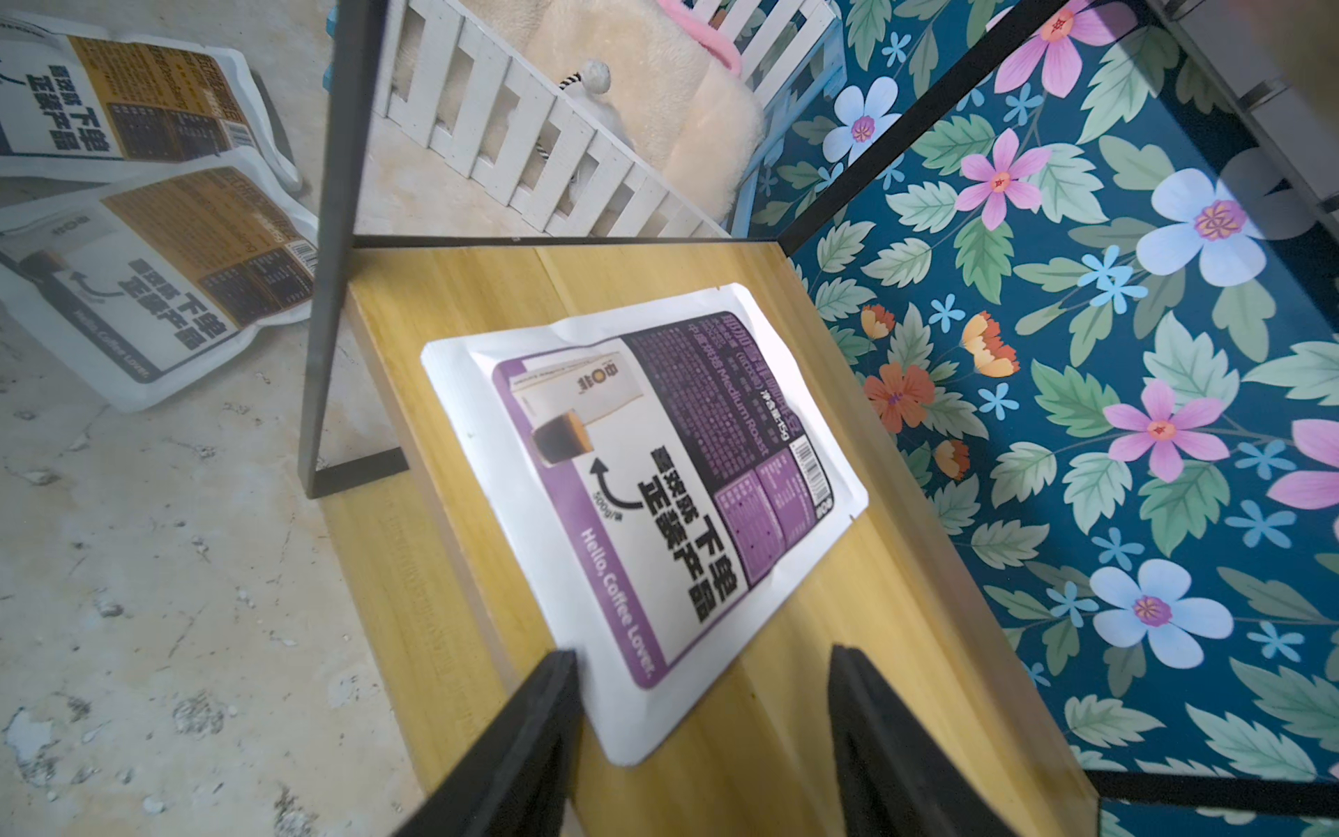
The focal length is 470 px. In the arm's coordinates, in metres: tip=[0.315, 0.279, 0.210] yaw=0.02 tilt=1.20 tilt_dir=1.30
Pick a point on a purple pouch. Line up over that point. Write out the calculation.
Purple pouch: at (651, 493)
Spot straight below the gripper: (675, 679)
Error right in the picture ≈ -0.011 m
Error up in the picture ≈ 0.035 m
Picture right, in the arm's axes = (cos(yaw), sin(yaw)) = (cos(0.02), sin(0.02)) = (1.000, 0.020)
Picture up, in the arm's axes = (-sin(yaw), cos(yaw)) = (-0.020, 1.000)
Move = error right × picture right + error up × picture up = -0.011 × (1.000, 0.020) + 0.035 × (-0.020, 1.000) = (-0.012, 0.035) m
Goal = tip + move = (0.315, 0.279) + (-0.012, 0.035) = (0.303, 0.314) m
Distance to move = √((-0.012)² + 0.035²) = 0.037 m
Lined up to begin with (within 0.02 m)? 0.037 ≥ 0.02, so no
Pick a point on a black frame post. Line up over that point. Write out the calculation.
Black frame post: at (341, 218)
Spot straight below the gripper: (675, 679)
Error right in the picture ≈ -0.089 m
Error up in the picture ≈ 0.066 m
Picture right, in the arm's axes = (cos(yaw), sin(yaw)) = (cos(0.02), sin(0.02)) = (1.000, 0.020)
Picture up, in the arm's axes = (-sin(yaw), cos(yaw)) = (-0.020, 1.000)
Move = error right × picture right + error up × picture up = -0.089 × (1.000, 0.020) + 0.066 × (-0.020, 1.000) = (-0.090, 0.064) m
Goal = tip + move = (0.315, 0.279) + (-0.090, 0.064) = (0.225, 0.343) m
Distance to move = √((-0.090)² + 0.064²) = 0.110 m
Lined up to begin with (within 0.02 m)? 0.110 ≥ 0.02, so no
